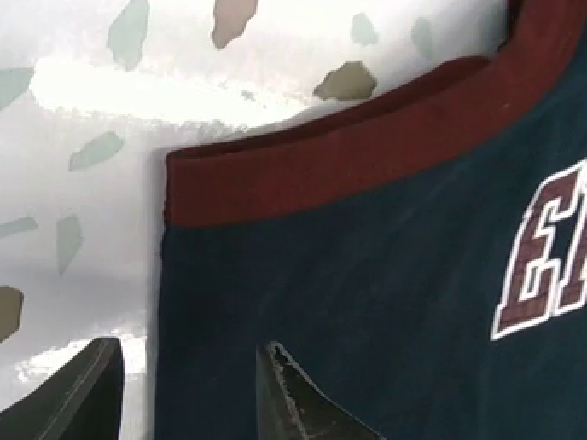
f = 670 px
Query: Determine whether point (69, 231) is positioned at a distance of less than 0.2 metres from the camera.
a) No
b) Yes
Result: b
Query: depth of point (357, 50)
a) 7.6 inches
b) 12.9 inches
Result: a
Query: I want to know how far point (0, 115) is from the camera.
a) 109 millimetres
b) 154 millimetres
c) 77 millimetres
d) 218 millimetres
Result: b
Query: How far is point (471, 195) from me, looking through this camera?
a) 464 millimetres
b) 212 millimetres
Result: b
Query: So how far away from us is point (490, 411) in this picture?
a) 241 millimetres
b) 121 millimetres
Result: a
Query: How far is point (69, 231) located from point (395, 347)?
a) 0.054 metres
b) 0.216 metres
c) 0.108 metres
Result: c
